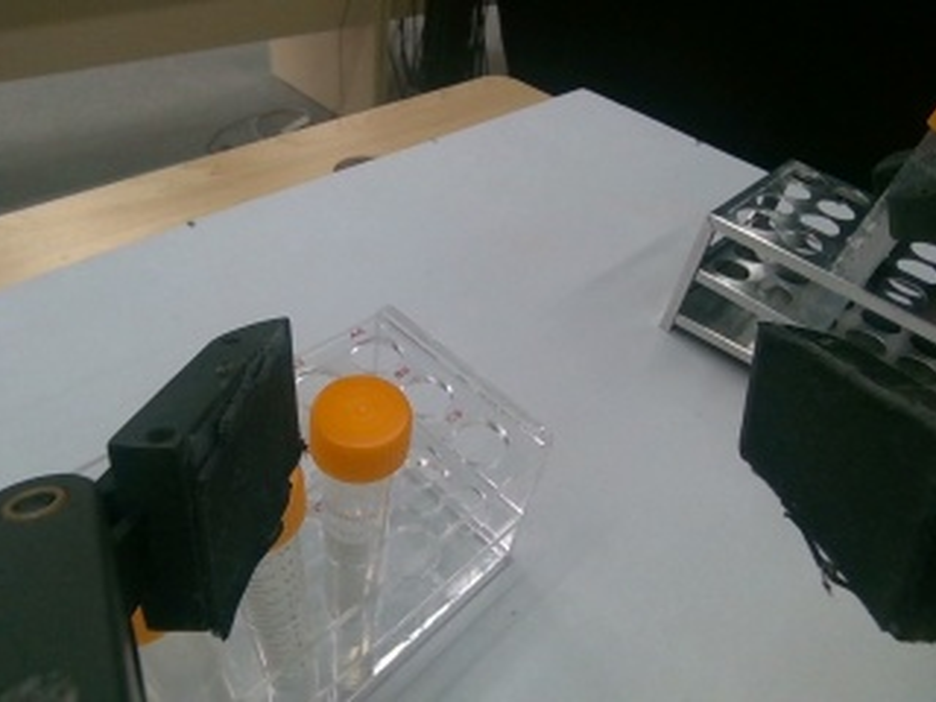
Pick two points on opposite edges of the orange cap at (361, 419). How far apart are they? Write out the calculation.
Real size ≈ 2.2 cm
Edge pixels: (361, 375), (361, 481)
Apparent size = 481 - 375 = 106 px
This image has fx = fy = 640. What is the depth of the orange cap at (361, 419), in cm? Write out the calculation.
Depth = focal length * real size / apparent size = 640 * 2.2 / 106 = 13.3 cm
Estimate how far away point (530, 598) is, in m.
0.231
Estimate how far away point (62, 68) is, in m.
1.316
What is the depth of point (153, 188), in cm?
43.6
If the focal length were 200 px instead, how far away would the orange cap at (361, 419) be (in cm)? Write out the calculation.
Depth = focal length * real size / apparent size = 200 * 2.2 / 106 = 4.2 cm
